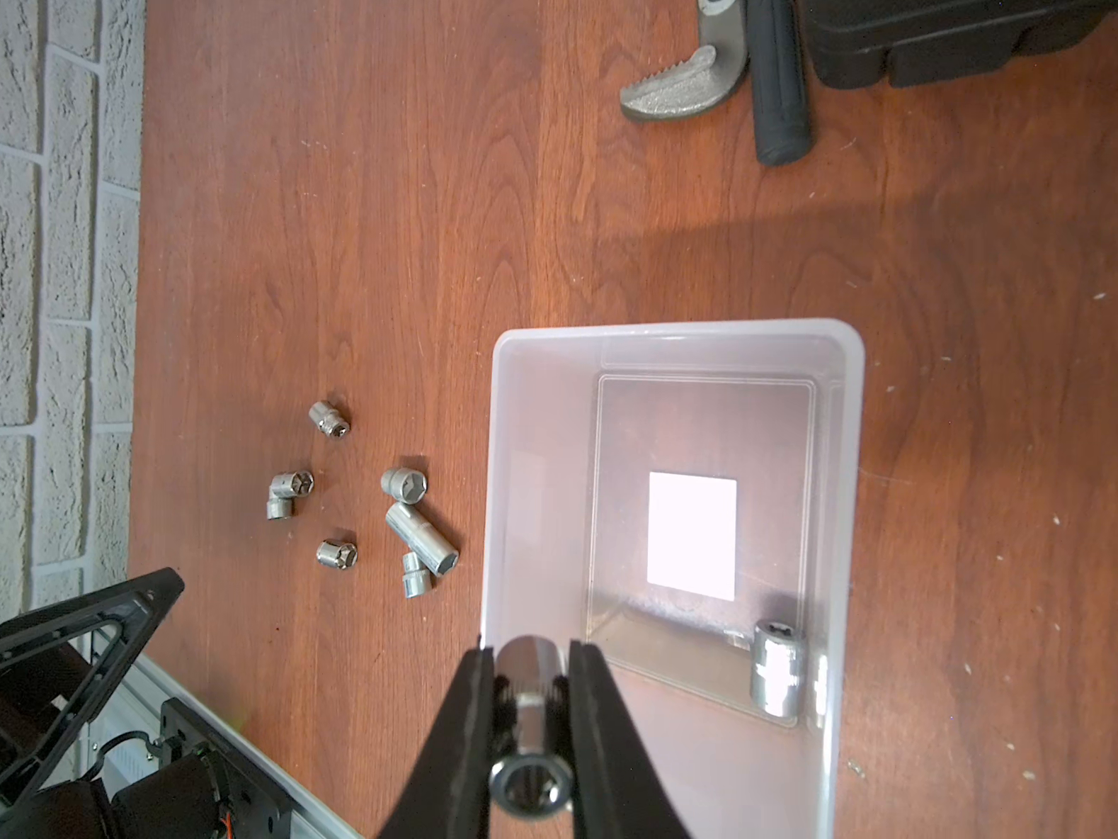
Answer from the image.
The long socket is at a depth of 6.4 cm.
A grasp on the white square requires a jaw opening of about 3.6 cm.
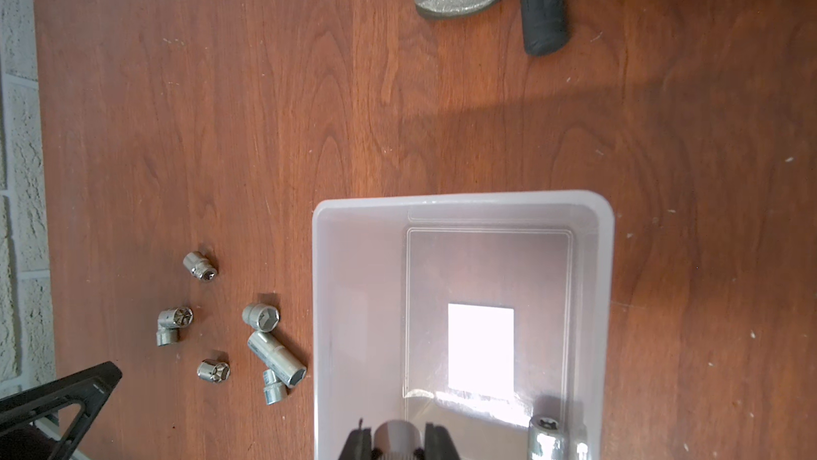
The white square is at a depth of 18.4 cm.
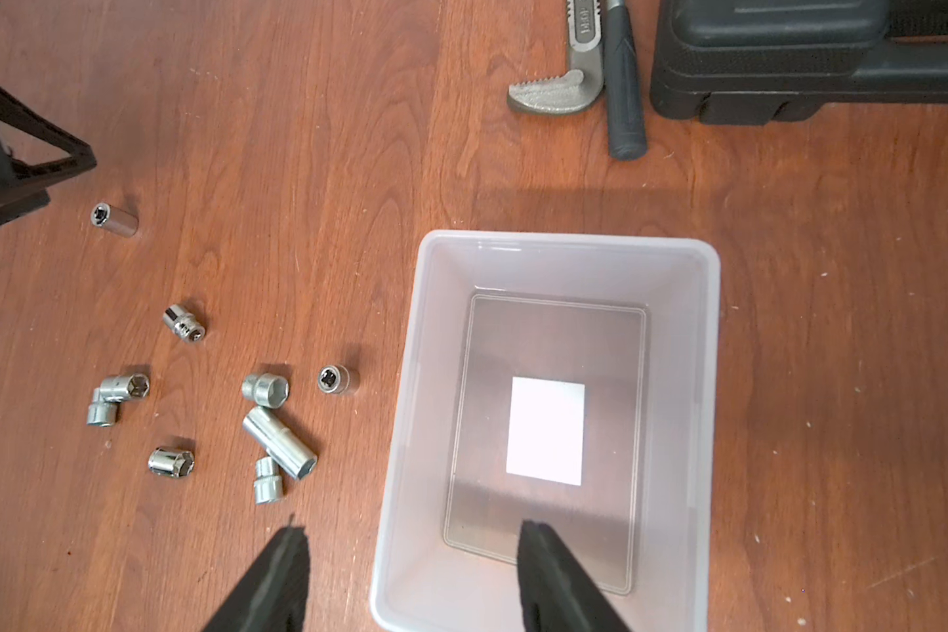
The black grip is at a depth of 24.0 cm.
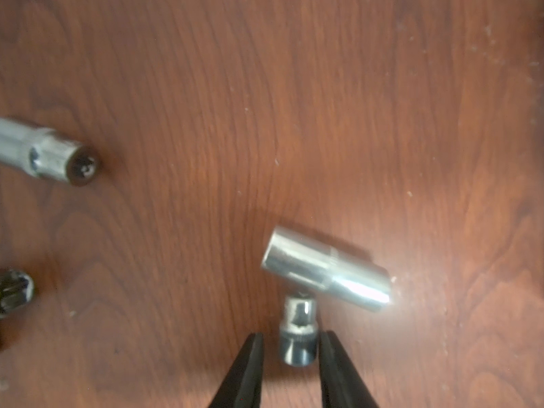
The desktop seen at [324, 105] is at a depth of 9.2 cm.
